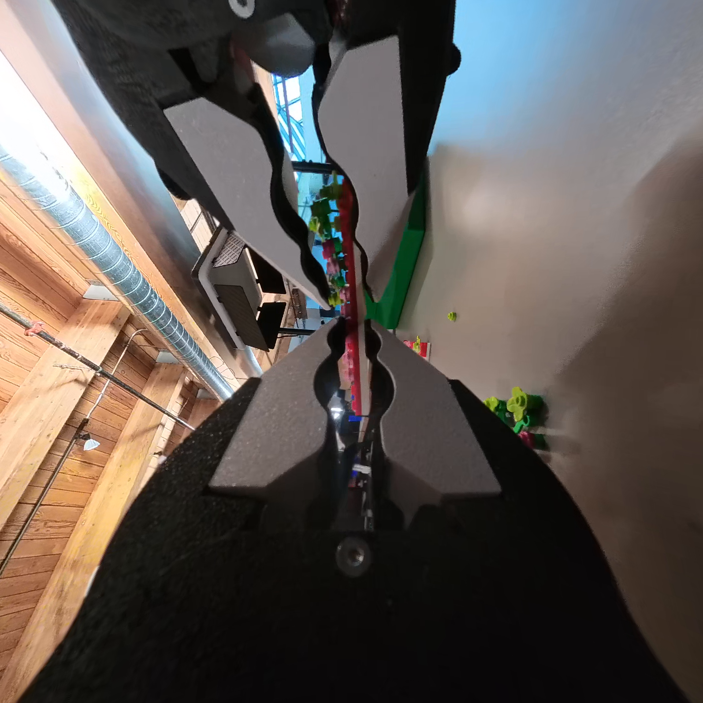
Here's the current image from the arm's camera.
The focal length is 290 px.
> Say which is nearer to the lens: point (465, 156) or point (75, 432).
point (465, 156)
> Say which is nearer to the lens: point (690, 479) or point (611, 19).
point (690, 479)
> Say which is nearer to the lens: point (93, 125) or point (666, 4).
point (666, 4)
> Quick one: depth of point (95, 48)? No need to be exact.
around 7 cm
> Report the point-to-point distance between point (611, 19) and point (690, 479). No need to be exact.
around 16 cm
